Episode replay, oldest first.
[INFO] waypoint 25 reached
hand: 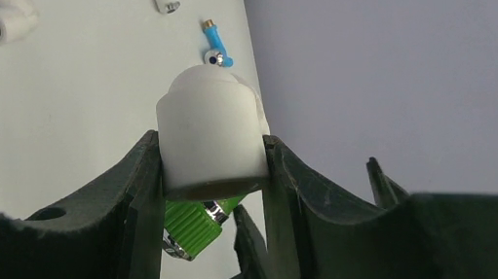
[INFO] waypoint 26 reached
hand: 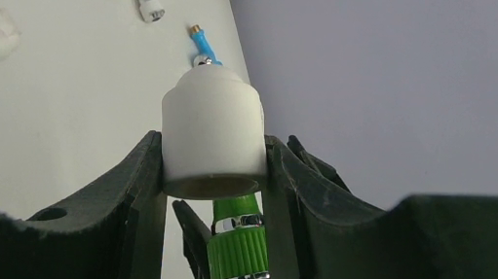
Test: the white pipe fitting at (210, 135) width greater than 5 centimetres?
nope
